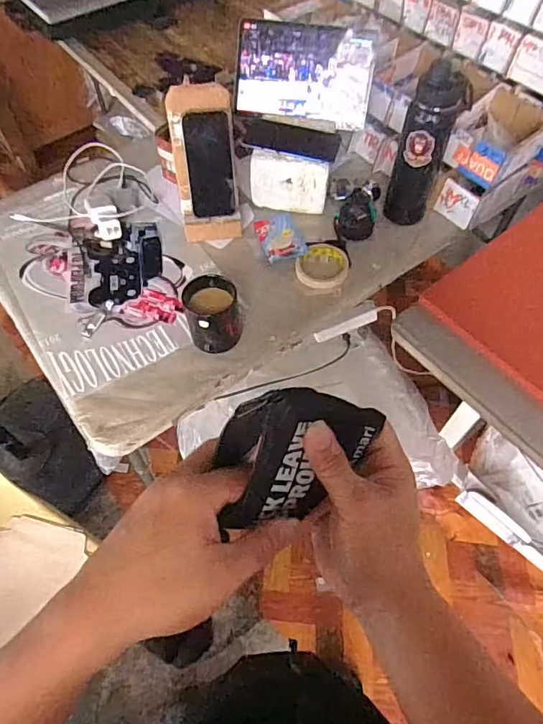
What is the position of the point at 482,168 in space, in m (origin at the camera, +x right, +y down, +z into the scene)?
(0.382, -0.351, 0.888)

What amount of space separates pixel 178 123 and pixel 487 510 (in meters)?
1.02

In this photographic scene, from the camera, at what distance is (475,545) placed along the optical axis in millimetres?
1396

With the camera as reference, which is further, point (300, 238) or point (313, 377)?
point (313, 377)

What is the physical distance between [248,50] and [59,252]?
1.732 feet

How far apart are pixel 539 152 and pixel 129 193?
2.677 ft

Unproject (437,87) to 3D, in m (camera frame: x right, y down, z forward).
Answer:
(0.258, -0.427, 0.762)

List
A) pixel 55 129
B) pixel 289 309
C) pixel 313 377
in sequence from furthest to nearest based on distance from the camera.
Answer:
pixel 55 129 → pixel 313 377 → pixel 289 309

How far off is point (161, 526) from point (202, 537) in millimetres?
25

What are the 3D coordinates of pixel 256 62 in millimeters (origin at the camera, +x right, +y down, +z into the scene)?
(-28, -577, 945)

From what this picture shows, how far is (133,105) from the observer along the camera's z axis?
1.24m

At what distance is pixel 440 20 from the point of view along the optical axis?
971mm

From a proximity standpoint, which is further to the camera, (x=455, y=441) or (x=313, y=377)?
(x=313, y=377)

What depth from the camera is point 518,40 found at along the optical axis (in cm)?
88.9

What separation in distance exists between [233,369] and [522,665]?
1.16 m

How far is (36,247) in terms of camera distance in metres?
0.94

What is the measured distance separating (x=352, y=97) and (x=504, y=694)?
97.1cm

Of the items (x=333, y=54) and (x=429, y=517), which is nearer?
(x=333, y=54)

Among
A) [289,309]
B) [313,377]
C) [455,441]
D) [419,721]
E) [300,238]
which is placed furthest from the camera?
[313,377]

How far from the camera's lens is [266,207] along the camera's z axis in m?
0.98

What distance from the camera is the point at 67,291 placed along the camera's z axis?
2.878 feet

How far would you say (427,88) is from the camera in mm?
765

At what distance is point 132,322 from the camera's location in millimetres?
843
